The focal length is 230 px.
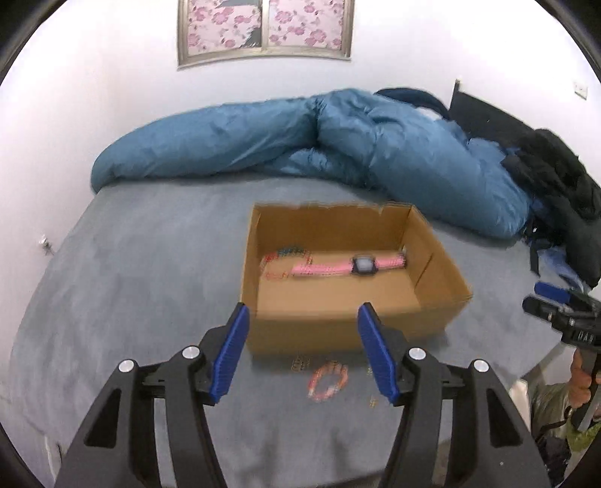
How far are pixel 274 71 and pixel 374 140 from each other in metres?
1.441

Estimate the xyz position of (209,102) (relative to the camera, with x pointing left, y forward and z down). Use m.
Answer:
(0.695, 1.396, -1.162)

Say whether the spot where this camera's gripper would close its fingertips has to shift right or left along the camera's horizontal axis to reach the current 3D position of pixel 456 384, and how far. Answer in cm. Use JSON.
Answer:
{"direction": "right", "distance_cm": 5.8}

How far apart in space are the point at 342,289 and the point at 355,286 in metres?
0.025

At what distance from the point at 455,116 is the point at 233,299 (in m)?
1.738

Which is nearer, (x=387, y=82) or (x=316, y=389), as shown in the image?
(x=316, y=389)

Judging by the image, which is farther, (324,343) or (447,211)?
(447,211)

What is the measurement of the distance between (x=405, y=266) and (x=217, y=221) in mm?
421

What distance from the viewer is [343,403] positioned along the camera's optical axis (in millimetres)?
243

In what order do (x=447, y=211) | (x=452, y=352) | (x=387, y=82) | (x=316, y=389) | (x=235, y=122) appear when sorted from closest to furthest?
1. (x=316, y=389)
2. (x=452, y=352)
3. (x=447, y=211)
4. (x=235, y=122)
5. (x=387, y=82)

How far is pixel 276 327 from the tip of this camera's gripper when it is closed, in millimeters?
110

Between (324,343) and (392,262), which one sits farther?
(392,262)

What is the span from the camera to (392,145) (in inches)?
18.71

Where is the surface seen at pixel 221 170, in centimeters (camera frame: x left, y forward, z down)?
(24.0, 63.8, -25.1)

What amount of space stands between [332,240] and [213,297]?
9.28 inches

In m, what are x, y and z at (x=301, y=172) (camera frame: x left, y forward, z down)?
(-0.002, 0.680, -0.249)

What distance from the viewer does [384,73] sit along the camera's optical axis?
4.636 feet

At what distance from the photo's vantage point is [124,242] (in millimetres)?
419

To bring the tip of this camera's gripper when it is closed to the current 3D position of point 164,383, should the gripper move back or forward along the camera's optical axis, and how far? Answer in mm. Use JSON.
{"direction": "back", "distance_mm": 74}

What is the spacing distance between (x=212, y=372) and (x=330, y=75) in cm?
199.7

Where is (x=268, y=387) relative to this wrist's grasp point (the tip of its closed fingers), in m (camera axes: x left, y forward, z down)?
(0.040, 0.126, 0.136)

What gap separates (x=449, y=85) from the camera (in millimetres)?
1062

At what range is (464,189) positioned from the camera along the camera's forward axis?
0.435 meters

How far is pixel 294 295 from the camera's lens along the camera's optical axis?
1.220 ft

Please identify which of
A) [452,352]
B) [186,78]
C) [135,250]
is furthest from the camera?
[186,78]

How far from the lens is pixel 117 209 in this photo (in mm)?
510

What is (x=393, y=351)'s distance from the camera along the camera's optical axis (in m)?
0.078
